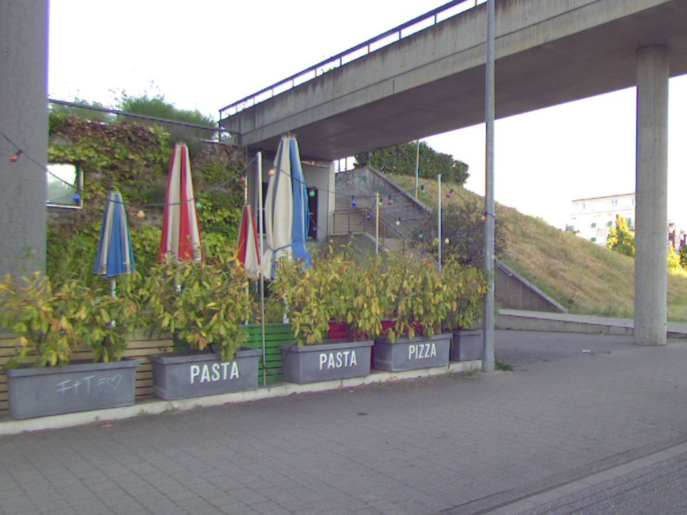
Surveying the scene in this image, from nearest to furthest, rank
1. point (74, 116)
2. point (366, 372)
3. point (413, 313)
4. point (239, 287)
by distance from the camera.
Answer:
point (239, 287) → point (366, 372) → point (413, 313) → point (74, 116)

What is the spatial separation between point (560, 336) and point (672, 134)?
4.52 metres

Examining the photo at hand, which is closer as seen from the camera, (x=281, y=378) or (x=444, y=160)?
(x=281, y=378)

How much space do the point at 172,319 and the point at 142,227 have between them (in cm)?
1420

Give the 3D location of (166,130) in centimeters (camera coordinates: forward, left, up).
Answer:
(2078, 529, 369)

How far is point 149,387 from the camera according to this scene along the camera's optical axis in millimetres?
6957

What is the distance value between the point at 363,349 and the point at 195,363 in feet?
6.59

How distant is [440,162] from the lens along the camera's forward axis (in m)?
30.3

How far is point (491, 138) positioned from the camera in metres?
8.76

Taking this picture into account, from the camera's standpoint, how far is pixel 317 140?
2138cm

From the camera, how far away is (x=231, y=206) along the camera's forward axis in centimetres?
2199

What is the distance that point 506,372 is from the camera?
8461 millimetres

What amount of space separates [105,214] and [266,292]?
34.1ft

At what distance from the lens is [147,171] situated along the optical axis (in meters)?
20.5

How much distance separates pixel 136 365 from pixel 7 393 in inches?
43.3

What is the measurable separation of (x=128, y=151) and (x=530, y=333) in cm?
1276

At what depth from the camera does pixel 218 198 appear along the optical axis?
21.6 metres

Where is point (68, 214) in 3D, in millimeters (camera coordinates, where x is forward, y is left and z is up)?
(19300, 7544, 1133)

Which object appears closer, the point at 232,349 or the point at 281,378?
the point at 232,349

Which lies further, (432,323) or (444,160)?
(444,160)

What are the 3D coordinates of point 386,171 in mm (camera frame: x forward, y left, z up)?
(28253, -1943, 3588)

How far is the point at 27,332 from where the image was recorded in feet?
20.4

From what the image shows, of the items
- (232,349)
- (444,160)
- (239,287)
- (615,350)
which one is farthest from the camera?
(444,160)
